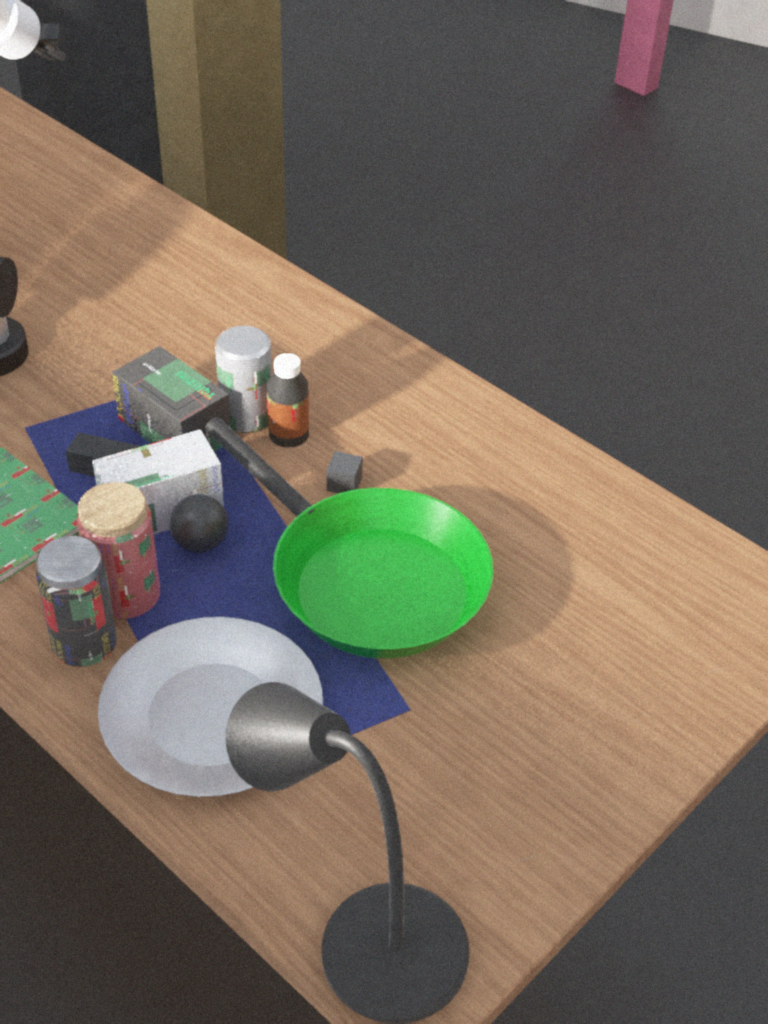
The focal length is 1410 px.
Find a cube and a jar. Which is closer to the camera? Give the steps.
Cube: at (344, 472), depth: about 165.6 cm
Jar: at (122, 545), depth: about 144.6 cm
Depths: 144.6 < 165.6
Closer: jar
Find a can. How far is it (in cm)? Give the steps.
Position in the image: (245, 375)
Edges: (242, 326), (246, 432)
Apparent span = sqrt((246 - 242)^2 + (432 - 326)^2) = 106 px
True span: about 13.2 cm
Distance = focal length * true span / apparent span = 1410 * 13.2 / 106 = 175.6 cm
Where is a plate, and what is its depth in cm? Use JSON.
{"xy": [193, 699], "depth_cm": 145.1}
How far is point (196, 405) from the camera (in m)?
1.666
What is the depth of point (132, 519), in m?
1.439
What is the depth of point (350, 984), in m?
1.223
